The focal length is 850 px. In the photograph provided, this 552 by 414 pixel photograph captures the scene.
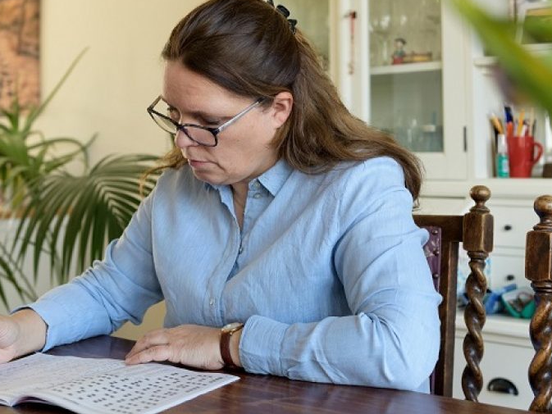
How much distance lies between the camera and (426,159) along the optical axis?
266 centimetres

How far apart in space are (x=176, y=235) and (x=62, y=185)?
56.5 inches

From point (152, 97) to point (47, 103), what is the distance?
59cm

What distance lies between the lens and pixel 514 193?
2.48 m

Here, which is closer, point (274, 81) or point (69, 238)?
point (274, 81)

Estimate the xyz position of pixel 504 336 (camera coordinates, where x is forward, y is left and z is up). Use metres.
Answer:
(2.36, -0.64, -0.36)

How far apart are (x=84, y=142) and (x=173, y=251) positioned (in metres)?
2.43

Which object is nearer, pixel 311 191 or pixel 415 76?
pixel 311 191

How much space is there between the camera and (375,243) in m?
1.22

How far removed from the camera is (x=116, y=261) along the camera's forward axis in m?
1.59

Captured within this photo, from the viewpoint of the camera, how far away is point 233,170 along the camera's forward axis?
1.39 metres

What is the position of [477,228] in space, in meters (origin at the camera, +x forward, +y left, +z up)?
(1.37, -0.33, -0.03)

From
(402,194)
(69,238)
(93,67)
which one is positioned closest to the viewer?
(402,194)

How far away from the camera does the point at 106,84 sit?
366 cm

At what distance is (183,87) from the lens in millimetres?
1347

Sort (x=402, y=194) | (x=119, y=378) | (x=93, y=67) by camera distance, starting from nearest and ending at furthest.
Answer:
(x=119, y=378)
(x=402, y=194)
(x=93, y=67)

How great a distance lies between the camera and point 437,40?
2.66 meters

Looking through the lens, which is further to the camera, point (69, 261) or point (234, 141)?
point (69, 261)

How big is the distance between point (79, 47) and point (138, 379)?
292cm

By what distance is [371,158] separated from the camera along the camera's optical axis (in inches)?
53.3

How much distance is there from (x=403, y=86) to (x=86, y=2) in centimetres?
168

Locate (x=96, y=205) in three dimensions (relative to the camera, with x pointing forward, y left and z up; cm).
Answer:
(269, 57, 1)

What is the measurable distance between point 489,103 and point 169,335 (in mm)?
1663
